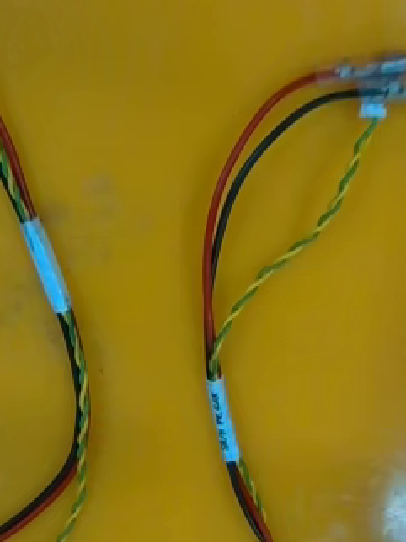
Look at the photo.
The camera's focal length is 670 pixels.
How far off is the spot at pixel (354,140) from whoever took this picture? [centimetres]
Answer: 15.6 centimeters.
Which of these is closer to the viewer: the spot at pixel (59,2) or the spot at pixel (398,411)?
Answer: The spot at pixel (59,2).
Report the point-to-point distance between the spot at pixel (354,140) and the spot at pixel (29,256). [centimetres]
Answer: 8.3 centimeters.
quick q: the spot at pixel (203,184) under 40 centimeters from the cam? Write 1 for yes and 0 for no.
Answer: 1
Estimate how far from the lens the spot at pixel (29,256) is. [centimetres]
Answer: 16.4 centimeters.
